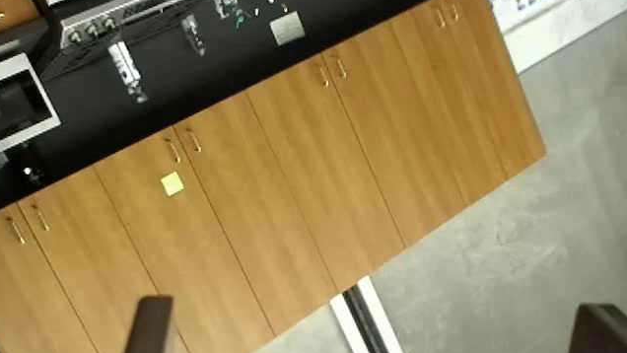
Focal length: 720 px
[request] Distance from pixel x=282, y=345 to pixel x=488, y=284 in metres? Return JSON.
[reply] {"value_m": 1.23}
[request] Seen from the camera, which is farther off, pixel x=602, y=257 or pixel x=39, y=228? Return JSON.
[reply] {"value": "pixel x=602, y=257"}
[request] Camera-to-pixel x=282, y=345 range in metres? Return JSON.
[reply] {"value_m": 3.66}
[request] Checking: how far is pixel x=359, y=81 from my camera right now in metres? Return JSON.
[reply] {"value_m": 3.54}
[request] Say which is more distant from the camera: pixel x=22, y=326 or pixel x=488, y=284. Return JSON.
[reply] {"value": "pixel x=488, y=284"}
[request] Range to pixel x=104, y=70 in metres? Return JSON.
[reply] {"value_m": 3.22}
